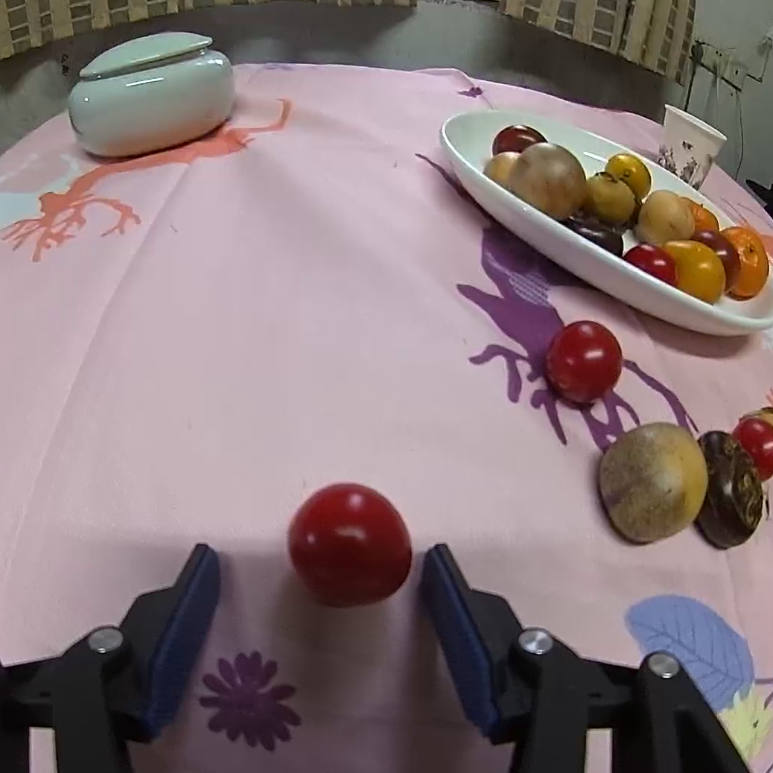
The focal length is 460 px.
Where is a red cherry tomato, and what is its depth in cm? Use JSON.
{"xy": [348, 552], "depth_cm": 10.1}
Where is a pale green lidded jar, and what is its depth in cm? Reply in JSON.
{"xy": [153, 104], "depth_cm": 24.8}
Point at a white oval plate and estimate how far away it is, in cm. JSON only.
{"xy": [544, 220], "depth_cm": 16.8}
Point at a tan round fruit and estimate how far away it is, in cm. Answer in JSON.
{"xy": [651, 482], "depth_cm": 11.1}
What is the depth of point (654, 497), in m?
0.109
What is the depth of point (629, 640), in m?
0.107
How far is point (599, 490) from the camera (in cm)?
13.5
